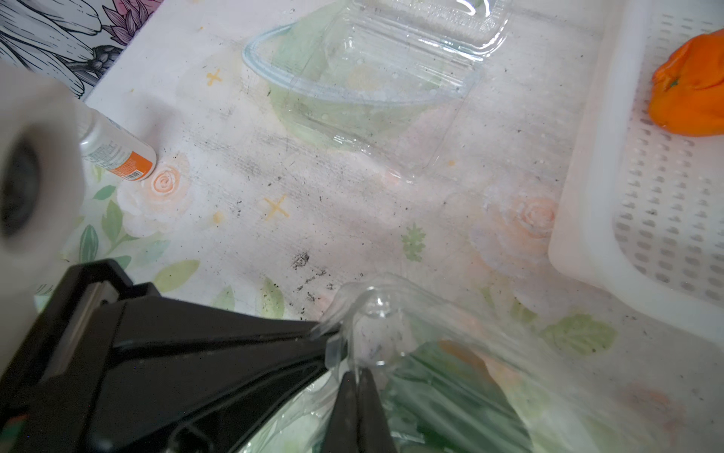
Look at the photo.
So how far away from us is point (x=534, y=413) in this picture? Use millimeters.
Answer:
189
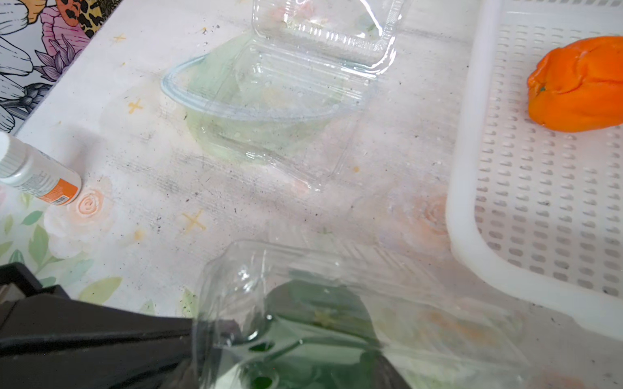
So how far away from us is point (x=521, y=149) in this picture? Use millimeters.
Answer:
276
